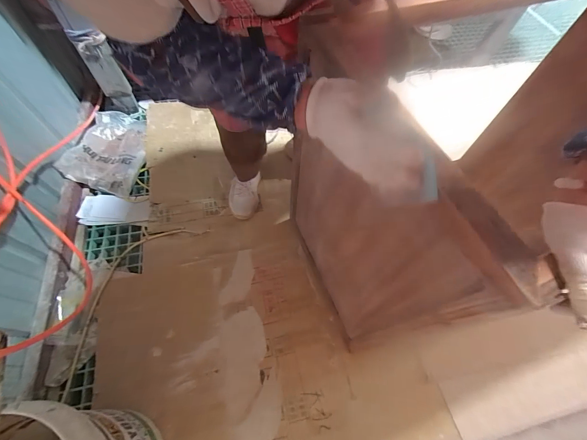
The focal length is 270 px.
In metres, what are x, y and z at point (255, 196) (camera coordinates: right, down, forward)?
(-0.139, -0.085, 0.977)

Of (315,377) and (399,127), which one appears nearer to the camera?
(399,127)

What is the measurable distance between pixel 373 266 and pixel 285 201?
626 millimetres

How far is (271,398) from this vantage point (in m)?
0.689

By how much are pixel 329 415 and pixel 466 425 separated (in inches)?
13.52

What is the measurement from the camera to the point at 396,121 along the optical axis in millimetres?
266

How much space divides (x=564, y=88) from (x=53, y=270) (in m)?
1.510

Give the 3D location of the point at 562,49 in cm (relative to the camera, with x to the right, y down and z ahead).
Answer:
(71.0, -45.2, 71.8)

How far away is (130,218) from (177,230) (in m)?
0.227

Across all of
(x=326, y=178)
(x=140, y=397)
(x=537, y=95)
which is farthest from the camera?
(x=537, y=95)

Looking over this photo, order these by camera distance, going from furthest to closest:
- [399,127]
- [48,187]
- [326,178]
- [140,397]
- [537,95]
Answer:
[48,187] → [537,95] → [140,397] → [326,178] → [399,127]

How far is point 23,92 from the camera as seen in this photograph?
2.815 ft

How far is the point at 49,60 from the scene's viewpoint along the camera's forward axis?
1.007 meters

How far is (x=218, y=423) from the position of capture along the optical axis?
0.654m

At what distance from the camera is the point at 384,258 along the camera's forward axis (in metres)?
0.419

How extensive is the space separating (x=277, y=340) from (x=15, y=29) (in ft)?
4.175

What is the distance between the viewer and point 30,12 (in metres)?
0.928

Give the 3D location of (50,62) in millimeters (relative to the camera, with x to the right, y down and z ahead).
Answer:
(-906, -588, 1008)

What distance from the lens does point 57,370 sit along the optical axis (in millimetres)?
670

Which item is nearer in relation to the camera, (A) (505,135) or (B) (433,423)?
(B) (433,423)

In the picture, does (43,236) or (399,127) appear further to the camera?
(43,236)

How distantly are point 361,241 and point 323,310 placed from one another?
0.408m

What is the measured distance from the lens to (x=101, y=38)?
36.97 inches
